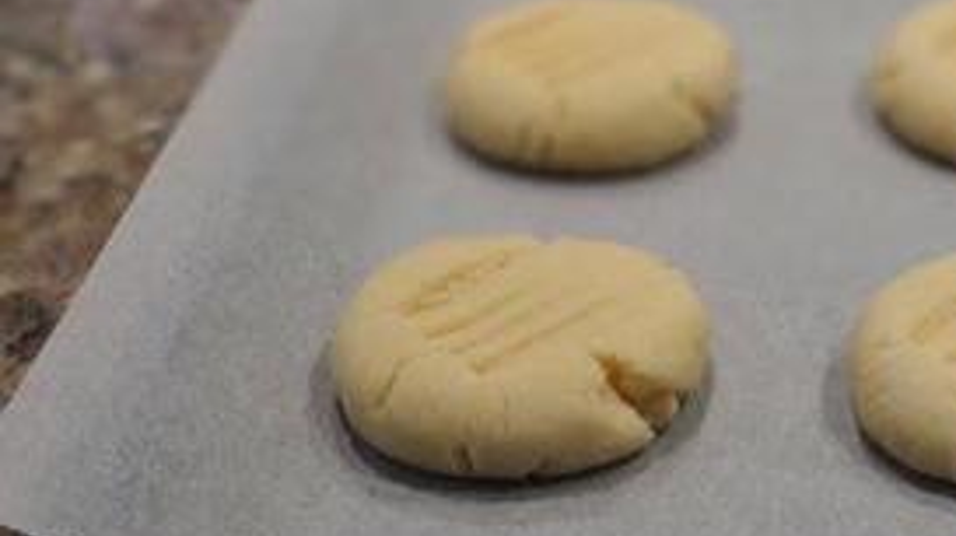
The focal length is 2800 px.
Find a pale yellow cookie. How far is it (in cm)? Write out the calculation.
Pixel: (520, 355)
Opposite edges: (334, 369), (705, 341)
Span in pixels = √((705 - 334)² + (369 - 341)²) = 372 px
Actual span ≈ 4.9 cm
Distance from the camera = focal length · actual span / span in pixels = 2800 · 4.9 / 372 = 36.9 cm
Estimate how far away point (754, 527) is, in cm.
35.6
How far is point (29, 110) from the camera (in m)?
0.433
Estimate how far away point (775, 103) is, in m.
0.444
